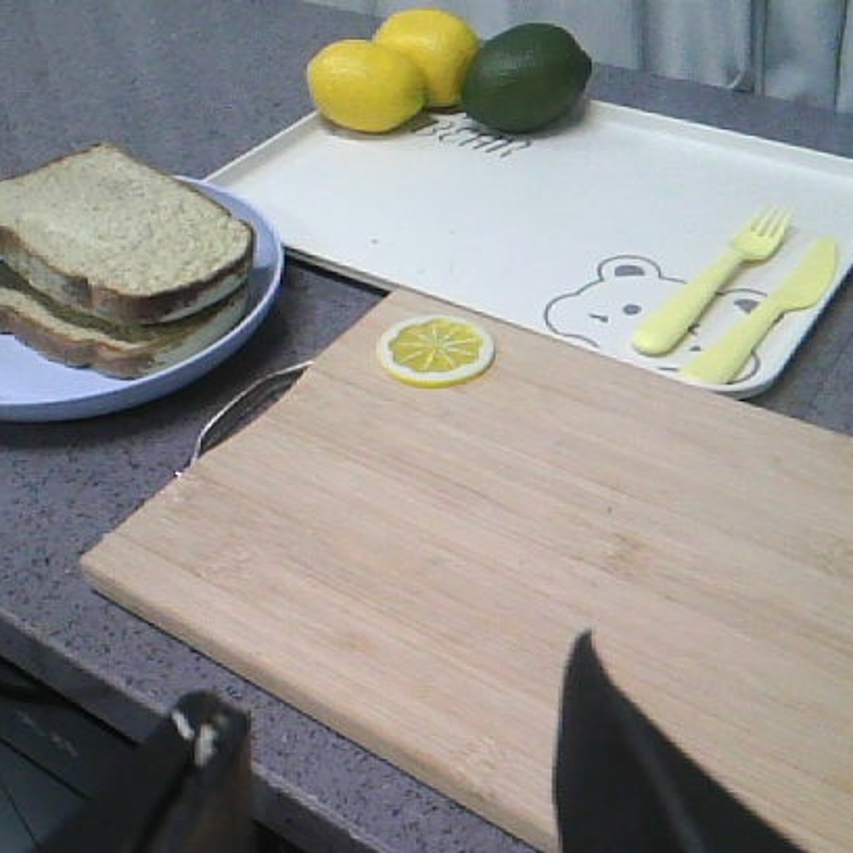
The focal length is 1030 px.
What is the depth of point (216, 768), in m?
0.097
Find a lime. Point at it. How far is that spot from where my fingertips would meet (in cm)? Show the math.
Where the fingertips would meet: pixel (402, 759), depth ≈ 11.7 cm
Lime: pixel (529, 74), depth ≈ 67.7 cm
Forward = object depth - fingertip depth = 67.7 - 11.7 = 56.0 cm
Right of the fingertips ≈ 9.8 cm
Down from the fingertips ≈ -29.6 cm
Distance = √(forward² + right² + down²) = √(56.0² + 9.8² + (-29.6)²) = 64.1 cm
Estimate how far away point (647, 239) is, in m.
0.611
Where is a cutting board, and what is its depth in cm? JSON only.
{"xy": [816, 601], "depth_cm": 38.9}
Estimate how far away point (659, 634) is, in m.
0.381
